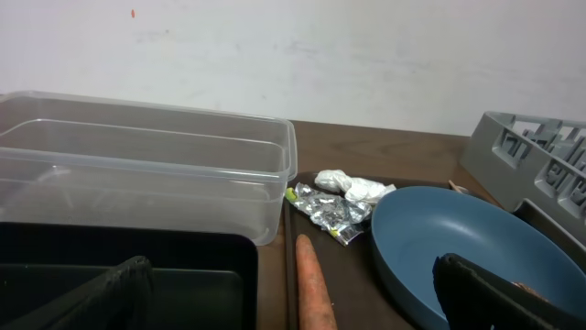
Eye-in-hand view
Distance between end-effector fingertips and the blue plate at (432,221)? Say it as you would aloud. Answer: thirty-two centimetres
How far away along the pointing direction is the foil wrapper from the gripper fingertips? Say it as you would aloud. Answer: twenty-two centimetres
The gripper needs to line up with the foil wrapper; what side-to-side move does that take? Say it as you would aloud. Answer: right five centimetres
